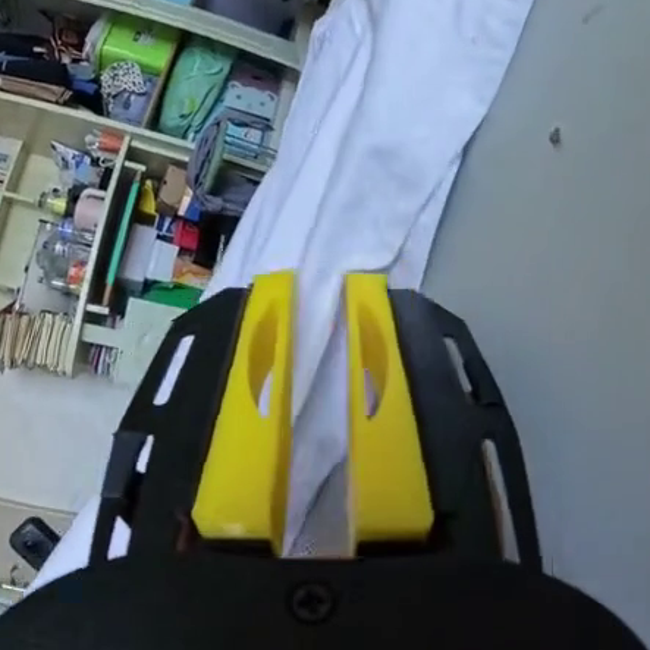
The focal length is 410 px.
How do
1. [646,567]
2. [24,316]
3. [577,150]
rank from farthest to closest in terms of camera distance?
[24,316] → [577,150] → [646,567]

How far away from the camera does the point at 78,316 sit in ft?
9.511

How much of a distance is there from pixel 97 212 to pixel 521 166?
3.539m

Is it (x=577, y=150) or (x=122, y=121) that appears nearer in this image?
(x=577, y=150)

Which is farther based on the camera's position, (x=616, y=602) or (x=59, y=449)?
(x=59, y=449)

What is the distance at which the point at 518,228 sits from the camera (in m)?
0.229

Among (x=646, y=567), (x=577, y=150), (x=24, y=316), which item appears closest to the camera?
(x=646, y=567)

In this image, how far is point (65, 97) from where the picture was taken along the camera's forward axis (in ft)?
8.953

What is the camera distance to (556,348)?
194 mm

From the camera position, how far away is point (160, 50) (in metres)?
3.065

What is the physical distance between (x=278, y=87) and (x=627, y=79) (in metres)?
4.254

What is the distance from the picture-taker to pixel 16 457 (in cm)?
334.6

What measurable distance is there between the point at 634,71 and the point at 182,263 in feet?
12.703

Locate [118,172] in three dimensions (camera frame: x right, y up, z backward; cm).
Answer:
(-170.3, 121.8, -298.9)

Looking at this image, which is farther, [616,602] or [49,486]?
[49,486]

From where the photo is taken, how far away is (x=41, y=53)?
2.904m

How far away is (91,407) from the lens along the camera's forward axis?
3.618 metres

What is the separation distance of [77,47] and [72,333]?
2.827 metres

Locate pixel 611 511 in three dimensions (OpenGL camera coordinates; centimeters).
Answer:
(12.6, -8.5, -14.9)

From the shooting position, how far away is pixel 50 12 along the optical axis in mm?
2972

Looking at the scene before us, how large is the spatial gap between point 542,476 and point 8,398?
450.3cm

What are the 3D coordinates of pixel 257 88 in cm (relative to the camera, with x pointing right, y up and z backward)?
(-67.4, 232.1, -364.3)

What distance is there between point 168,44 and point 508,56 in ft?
13.153
